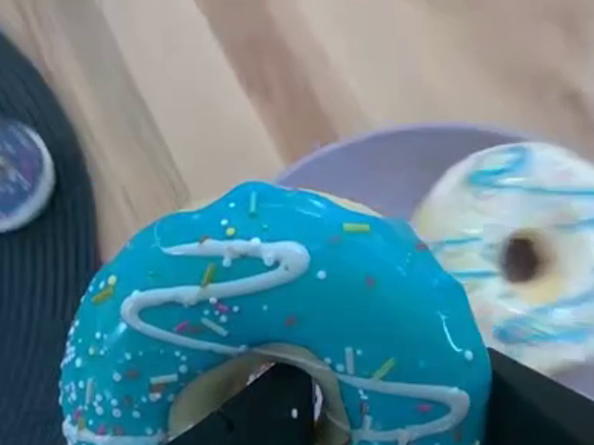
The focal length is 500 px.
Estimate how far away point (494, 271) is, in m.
0.166
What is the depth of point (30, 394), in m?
0.199
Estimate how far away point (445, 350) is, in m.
0.080
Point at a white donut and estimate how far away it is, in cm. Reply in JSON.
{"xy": [523, 205], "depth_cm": 16.9}
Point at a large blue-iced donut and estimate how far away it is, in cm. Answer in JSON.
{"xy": [271, 268], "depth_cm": 7.7}
